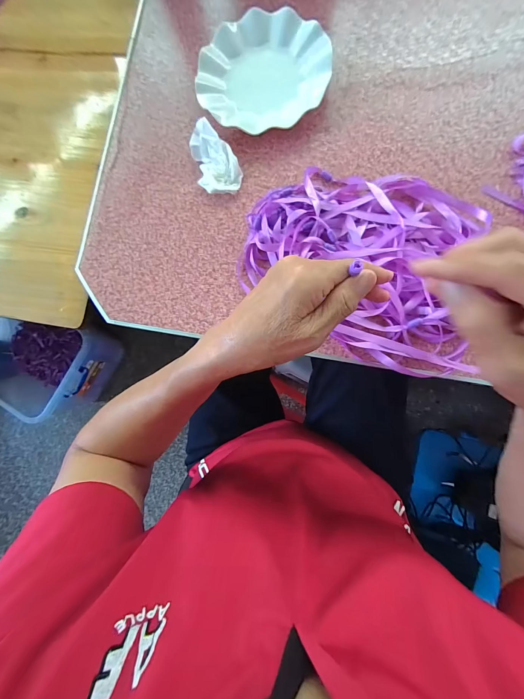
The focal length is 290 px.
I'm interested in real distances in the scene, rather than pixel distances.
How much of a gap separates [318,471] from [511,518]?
0.618 feet

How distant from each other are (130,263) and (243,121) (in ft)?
0.817

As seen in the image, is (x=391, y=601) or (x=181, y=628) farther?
(x=391, y=601)

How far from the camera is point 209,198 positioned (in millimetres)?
393

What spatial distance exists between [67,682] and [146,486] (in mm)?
188

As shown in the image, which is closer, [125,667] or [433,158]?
[125,667]

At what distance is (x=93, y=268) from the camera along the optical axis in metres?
0.403

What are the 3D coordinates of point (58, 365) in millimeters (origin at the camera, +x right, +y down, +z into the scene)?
(-767, 54, 1084)

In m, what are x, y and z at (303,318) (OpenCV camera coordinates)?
(0.029, -0.023, 0.201)

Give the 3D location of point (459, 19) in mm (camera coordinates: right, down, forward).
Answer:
(274, -460, 372)

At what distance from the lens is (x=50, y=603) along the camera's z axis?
0.576ft

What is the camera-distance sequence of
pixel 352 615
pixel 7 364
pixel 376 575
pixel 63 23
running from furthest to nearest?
pixel 7 364, pixel 63 23, pixel 376 575, pixel 352 615

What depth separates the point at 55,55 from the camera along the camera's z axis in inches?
18.47

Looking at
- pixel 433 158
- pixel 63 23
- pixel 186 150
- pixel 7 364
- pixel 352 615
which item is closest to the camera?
pixel 352 615

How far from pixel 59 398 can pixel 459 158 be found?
45.14 inches

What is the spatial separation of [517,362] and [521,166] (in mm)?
357

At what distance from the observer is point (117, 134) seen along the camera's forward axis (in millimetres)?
412

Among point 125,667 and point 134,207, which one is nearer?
point 125,667

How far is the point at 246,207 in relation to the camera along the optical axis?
388 millimetres

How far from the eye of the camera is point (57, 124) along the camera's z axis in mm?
448

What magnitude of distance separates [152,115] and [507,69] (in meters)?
0.494

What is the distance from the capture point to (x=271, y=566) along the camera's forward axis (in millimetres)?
207

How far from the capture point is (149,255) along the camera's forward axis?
1.307ft
